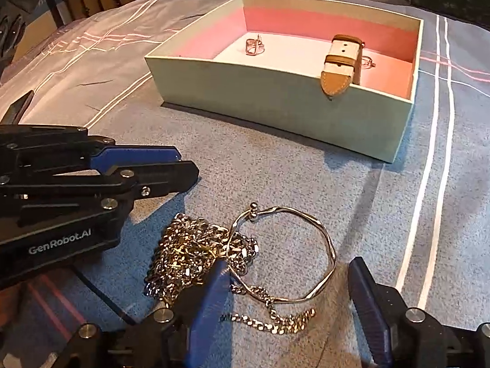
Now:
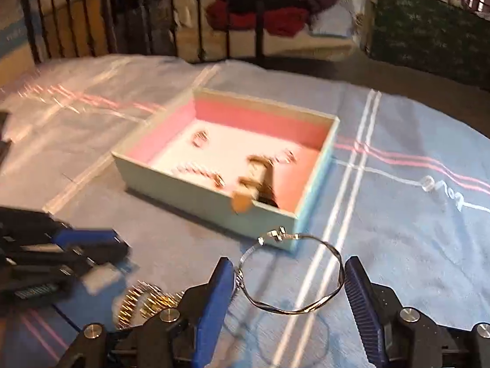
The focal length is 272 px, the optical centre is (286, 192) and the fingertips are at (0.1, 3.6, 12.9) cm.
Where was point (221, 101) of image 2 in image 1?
[278, 5]
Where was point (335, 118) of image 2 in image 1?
[420, 20]
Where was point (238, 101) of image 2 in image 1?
[299, 3]
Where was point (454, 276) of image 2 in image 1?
out of view
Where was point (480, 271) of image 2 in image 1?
out of view
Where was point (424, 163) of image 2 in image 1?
out of view
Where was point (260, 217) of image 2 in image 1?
[359, 107]
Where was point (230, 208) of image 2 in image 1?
[319, 92]
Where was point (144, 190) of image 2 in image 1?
[188, 100]
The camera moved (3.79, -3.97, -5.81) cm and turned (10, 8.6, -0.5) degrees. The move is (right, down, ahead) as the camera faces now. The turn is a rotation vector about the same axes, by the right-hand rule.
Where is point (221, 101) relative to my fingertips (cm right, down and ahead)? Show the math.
In image 1: (278, 5)
Lens distortion: too large to triangulate
Estimated depth ≈ 32.7 cm
Right of the camera ≈ -8.3 cm
Down from the camera ≈ -11.7 cm
From the fingertips = (right, down, depth) − fingertips = (-8.3, -11.7, 32.7) − (0.1, 3.6, 12.9) = (-8.4, -15.3, 19.8) cm
Between the fingers? no
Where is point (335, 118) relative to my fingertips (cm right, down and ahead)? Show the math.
In image 1: (420, 20)
Lens distortion: too large to triangulate
Estimated depth ≈ 29.0 cm
Right of the camera ≈ 5.4 cm
Down from the camera ≈ -8.3 cm
From the fingertips = (right, down, depth) − fingertips = (5.4, -8.3, 29.0) − (0.1, 3.6, 12.9) = (5.3, -11.9, 16.1) cm
Between the fingers? no
